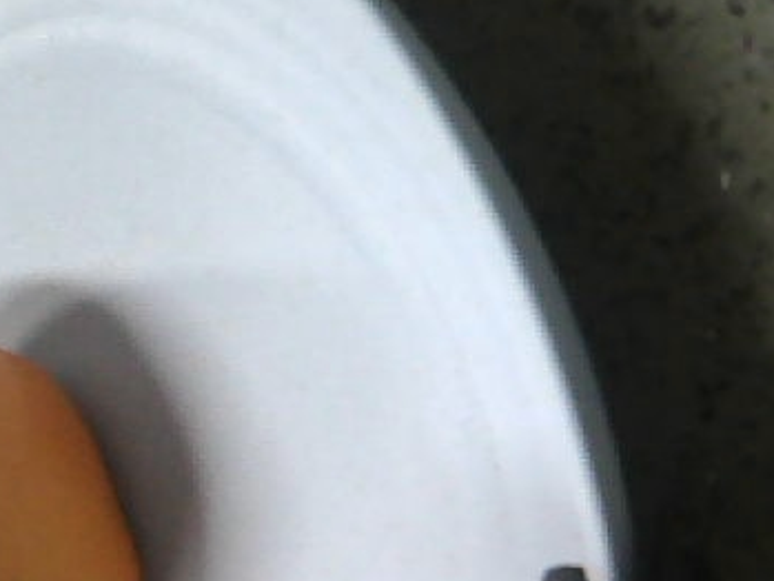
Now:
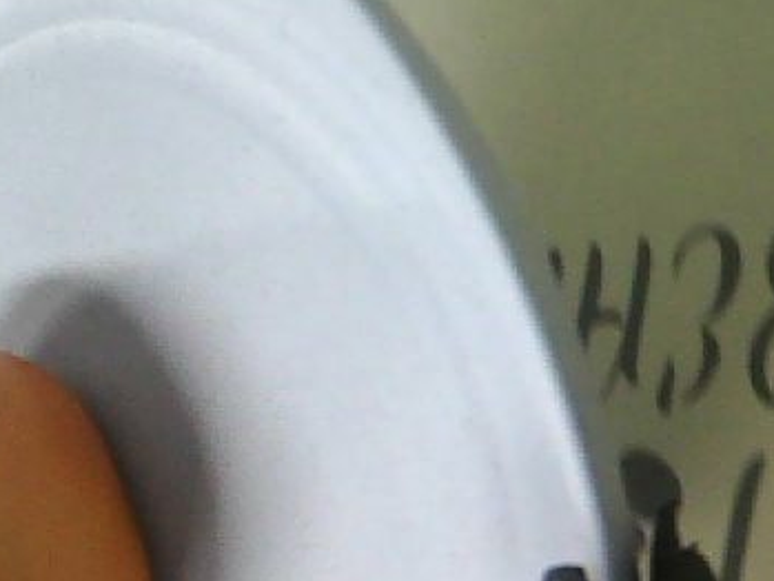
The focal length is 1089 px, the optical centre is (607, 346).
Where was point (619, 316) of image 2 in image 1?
out of view
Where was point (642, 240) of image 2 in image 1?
out of view
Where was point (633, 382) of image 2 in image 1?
out of view
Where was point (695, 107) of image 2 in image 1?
out of view
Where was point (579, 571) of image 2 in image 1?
on the gripper
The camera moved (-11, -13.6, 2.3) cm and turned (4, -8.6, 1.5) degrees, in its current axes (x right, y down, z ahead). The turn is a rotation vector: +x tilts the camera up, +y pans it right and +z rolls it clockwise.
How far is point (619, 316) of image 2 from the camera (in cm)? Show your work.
Same point in image 1: out of view, so can't triangulate
Depth: about 19.8 cm
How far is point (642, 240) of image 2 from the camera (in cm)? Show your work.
Same point in image 1: out of view, so can't triangulate
Depth: about 19.4 cm
